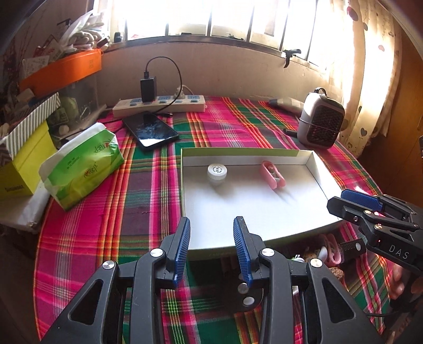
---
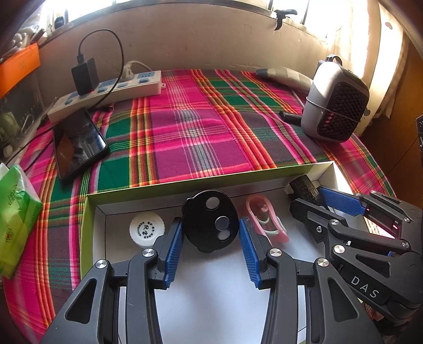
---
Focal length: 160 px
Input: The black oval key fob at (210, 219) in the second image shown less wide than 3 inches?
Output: yes
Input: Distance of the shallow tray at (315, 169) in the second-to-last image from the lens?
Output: 10.3 inches
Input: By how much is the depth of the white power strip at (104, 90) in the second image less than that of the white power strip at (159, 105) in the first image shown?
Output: 6.3 inches
